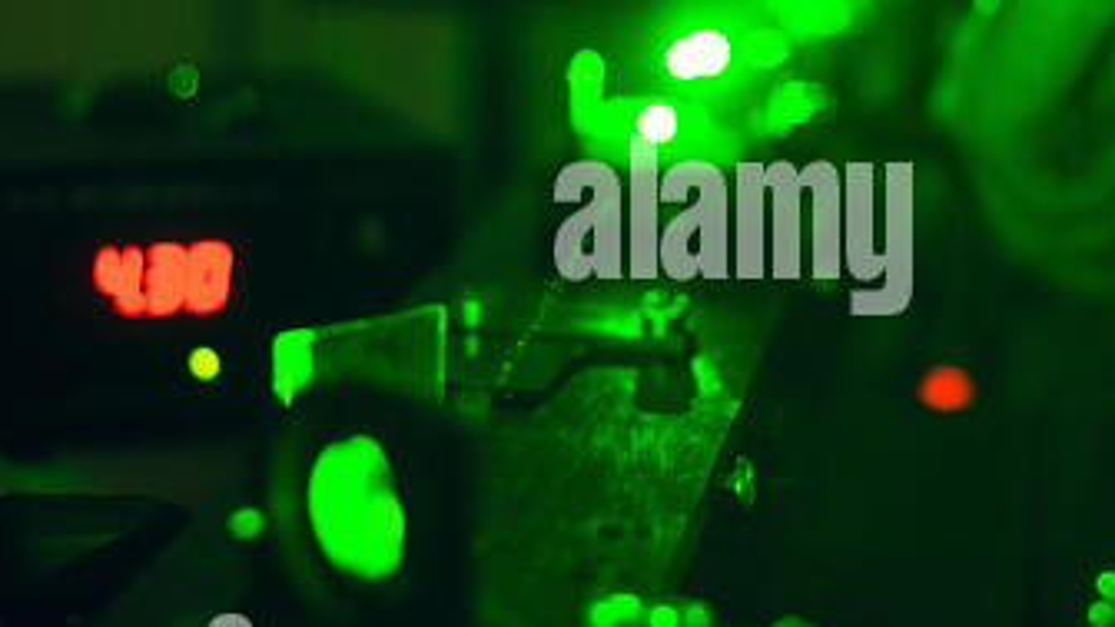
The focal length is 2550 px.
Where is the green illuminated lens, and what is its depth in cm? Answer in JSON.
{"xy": [356, 509], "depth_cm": 43.1}
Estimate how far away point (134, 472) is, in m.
0.735
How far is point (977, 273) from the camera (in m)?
0.730
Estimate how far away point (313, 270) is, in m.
0.706
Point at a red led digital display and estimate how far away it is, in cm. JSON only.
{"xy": [167, 277], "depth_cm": 68.7}
